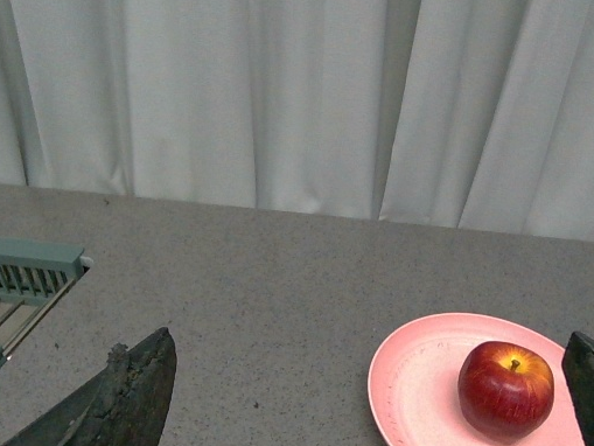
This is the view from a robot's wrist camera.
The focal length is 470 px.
In the gripper's own frame, what is the left/right and up/down move toward the plate seen at (430,429), in millimetres? Format: JSON Positive means right and up. -> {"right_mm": 86, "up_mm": -271}
Could you tell me the side and height adjustment to line the gripper up with the apple seen at (507,387), in millimetres? Format: JSON Count right and up as positive. -> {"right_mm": 139, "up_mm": -209}
Advance the TCP 81mm along its approach direction: would it remain short of the apple seen at (507,387)? Format: JSON -> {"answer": true}
Along the approach direction, how far must the gripper still advance to reach the plate seen at (430,429), in millimetres? Format: JSON -> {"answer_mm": 205}
